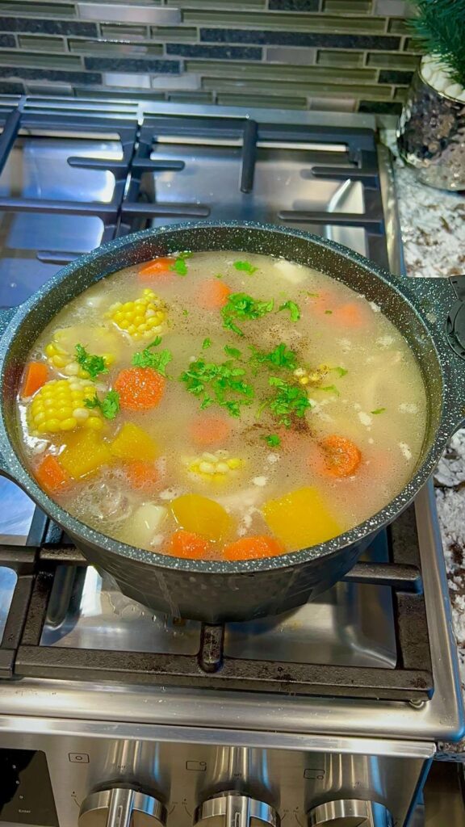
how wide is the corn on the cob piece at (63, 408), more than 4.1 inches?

No

